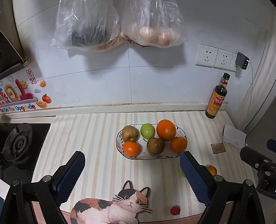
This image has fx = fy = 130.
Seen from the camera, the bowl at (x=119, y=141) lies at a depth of 0.467 meters.
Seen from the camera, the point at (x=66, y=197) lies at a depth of 0.063 meters.
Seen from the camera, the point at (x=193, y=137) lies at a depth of 0.497 meters.
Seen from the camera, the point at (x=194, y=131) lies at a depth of 0.522 meters.
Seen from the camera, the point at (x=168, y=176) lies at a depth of 0.387 meters.
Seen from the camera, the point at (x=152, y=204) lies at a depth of 0.320 meters.
